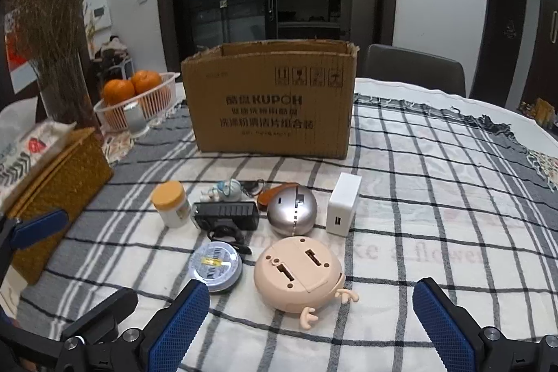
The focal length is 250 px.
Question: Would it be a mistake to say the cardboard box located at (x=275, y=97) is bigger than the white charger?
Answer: No.

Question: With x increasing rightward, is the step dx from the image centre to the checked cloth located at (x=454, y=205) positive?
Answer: Yes.

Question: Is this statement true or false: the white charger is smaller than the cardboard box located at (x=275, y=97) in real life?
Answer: True.

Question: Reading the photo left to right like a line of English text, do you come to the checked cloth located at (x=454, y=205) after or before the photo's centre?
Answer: After.

